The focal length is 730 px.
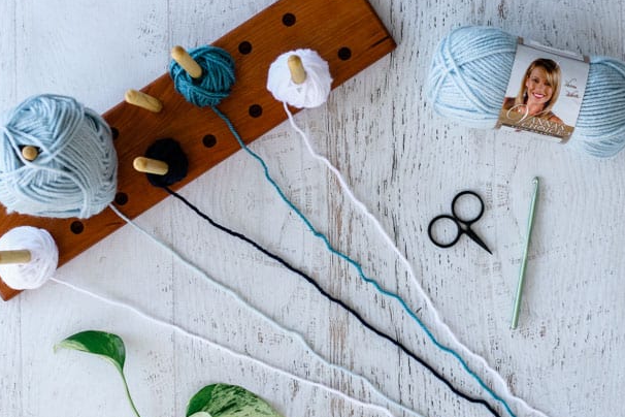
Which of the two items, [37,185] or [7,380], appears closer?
[37,185]

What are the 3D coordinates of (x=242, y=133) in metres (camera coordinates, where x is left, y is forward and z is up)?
(0.08, 0.85, 0.09)

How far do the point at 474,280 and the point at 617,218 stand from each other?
0.18m

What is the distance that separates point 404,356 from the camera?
86 centimetres

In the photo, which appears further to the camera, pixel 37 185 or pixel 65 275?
pixel 65 275

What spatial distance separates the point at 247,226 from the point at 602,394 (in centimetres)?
46

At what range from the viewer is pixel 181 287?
0.88 meters

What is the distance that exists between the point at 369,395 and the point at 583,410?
0.25m

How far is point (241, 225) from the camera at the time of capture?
87 centimetres

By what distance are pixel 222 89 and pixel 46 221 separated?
256 mm

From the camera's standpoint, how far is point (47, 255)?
833 mm

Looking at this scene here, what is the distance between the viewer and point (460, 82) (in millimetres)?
777

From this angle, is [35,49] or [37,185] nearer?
[37,185]

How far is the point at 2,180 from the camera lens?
29.2 inches

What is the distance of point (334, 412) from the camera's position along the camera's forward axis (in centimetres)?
87

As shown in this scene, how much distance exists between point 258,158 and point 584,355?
1.45 feet

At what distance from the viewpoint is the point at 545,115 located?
0.78m

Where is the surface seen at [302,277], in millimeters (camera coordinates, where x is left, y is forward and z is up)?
(12, 866, -81)

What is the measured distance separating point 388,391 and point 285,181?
0.28 m

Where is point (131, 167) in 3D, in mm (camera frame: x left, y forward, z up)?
(208, 845, 47)

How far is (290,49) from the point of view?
2.74 feet
